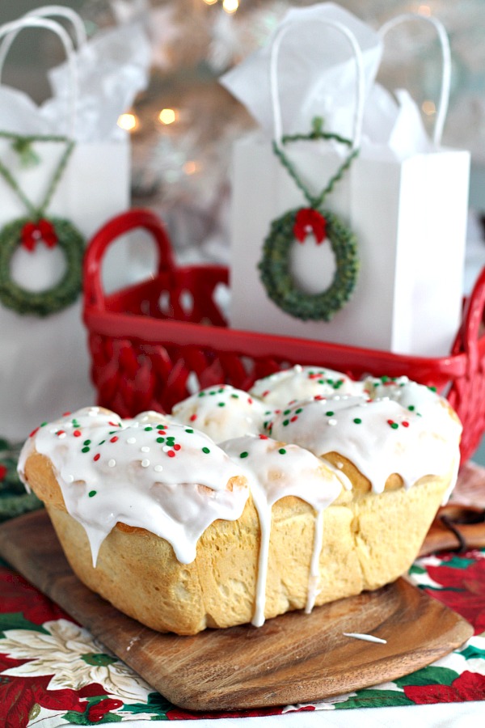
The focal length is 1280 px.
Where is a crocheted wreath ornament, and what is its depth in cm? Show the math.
Position in the image: (300, 232)
Opposite edges: (306, 319), (318, 117)
Apparent span = √((318 - 306)² + (319 - 117)²) = 202 px
True span ≈ 14.2 cm
Depth = focal length · true span / apparent span = 1280 · 14.2 / 202 = 90.0 cm
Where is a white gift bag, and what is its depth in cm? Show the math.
Position in the image: (377, 215)
Opposite edges: (324, 19), (380, 349)
Apparent span = √((380 - 324)² + (349 - 19)²) = 335 px
True span ≈ 23.3 cm
Depth = focal length · true span / apparent span = 1280 · 23.3 / 335 = 89.0 cm
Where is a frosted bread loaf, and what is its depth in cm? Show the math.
Position in the image: (248, 497)
Opposite edges: (54, 522), (455, 467)
Apparent span = √((455 - 54)² + (522 - 467)²) = 405 px
True span ≈ 22.4 cm
Depth = focal length · true span / apparent span = 1280 · 22.4 / 405 = 70.8 cm
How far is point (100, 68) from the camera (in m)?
1.091
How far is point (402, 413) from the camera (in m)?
0.736
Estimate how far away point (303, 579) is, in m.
0.723
